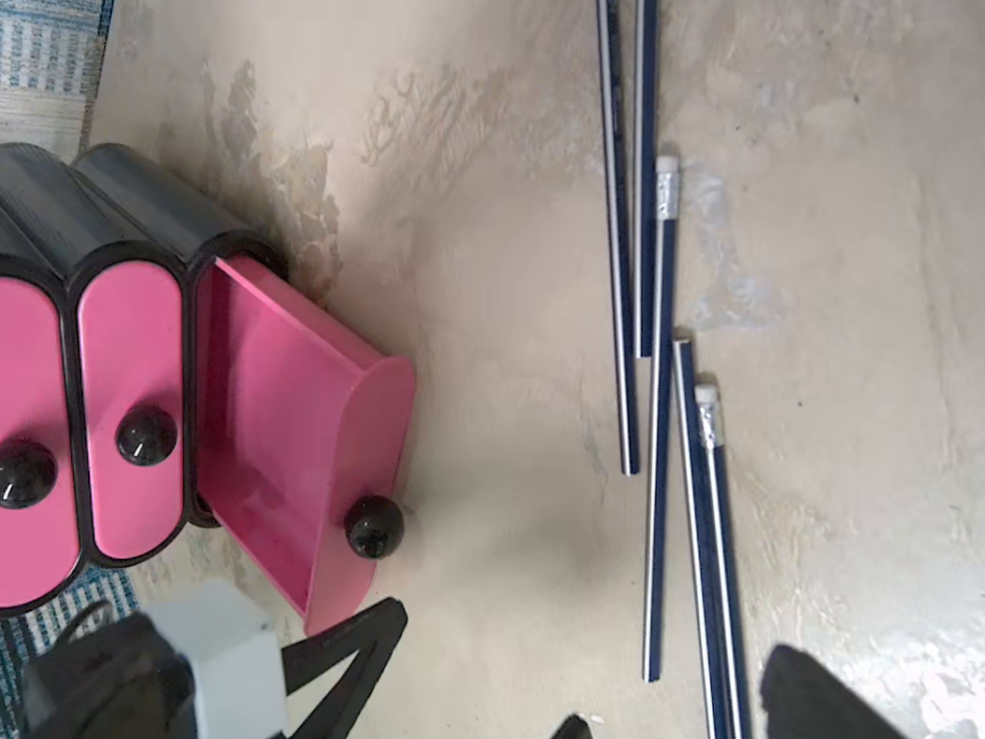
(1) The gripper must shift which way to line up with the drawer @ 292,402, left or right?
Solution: left
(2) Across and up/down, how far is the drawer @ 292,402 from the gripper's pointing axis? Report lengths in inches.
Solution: 4.3 left; 4.9 down
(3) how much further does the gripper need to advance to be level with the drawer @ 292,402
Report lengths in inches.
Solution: 10.7
